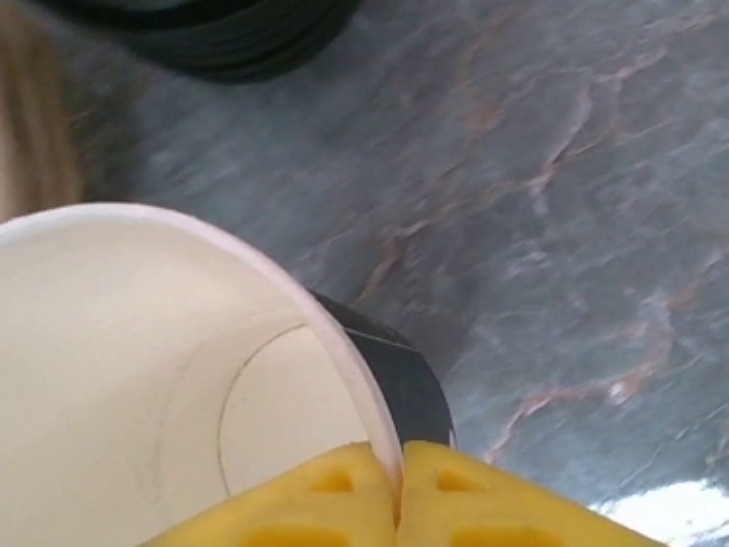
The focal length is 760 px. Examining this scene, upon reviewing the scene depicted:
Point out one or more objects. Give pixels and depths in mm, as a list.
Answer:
- lidless paper cup (66,398): 137 mm

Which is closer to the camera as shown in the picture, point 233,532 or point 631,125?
point 233,532

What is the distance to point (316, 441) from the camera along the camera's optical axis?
0.544 feet

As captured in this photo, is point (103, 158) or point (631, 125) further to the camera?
point (103, 158)

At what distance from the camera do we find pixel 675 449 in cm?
22.3

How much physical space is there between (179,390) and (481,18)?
0.14m

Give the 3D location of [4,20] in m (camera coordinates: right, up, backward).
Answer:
(-0.095, 0.067, -0.197)

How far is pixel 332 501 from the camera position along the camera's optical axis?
7.7cm

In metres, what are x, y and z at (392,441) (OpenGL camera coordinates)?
(0.003, -0.018, -0.086)

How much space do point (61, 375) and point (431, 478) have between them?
7.8 centimetres

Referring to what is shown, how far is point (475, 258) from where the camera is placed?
23.2 cm

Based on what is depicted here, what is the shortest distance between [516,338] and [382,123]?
0.08 meters

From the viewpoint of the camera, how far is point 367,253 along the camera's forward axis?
0.24 metres

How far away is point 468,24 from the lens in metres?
0.23

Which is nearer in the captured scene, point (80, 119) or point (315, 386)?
point (315, 386)

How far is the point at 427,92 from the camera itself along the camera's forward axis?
233 millimetres

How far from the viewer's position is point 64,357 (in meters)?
0.13

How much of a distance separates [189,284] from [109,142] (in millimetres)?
143
